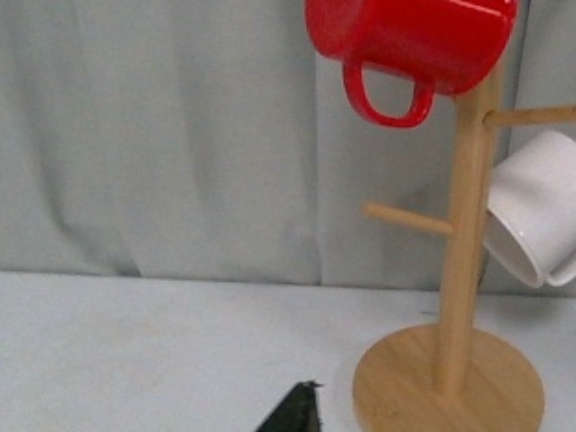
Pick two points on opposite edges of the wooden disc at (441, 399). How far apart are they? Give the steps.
Physical size ≈ 12.2 cm
Opposite edges: (355, 399), (543, 399)
Apparent size = 543 - 355 = 188 px
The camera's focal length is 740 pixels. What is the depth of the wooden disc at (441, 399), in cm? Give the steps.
Depth = focal length × physical size / apparent size = 740 × 12.2 / 188 = 48.0 cm
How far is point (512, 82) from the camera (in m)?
0.448
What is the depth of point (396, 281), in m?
0.574
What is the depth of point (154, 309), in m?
0.563
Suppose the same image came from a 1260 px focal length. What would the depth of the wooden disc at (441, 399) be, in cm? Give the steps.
Depth = focal length × physical size / apparent size = 1260 × 12.2 / 188 = 81.8 cm
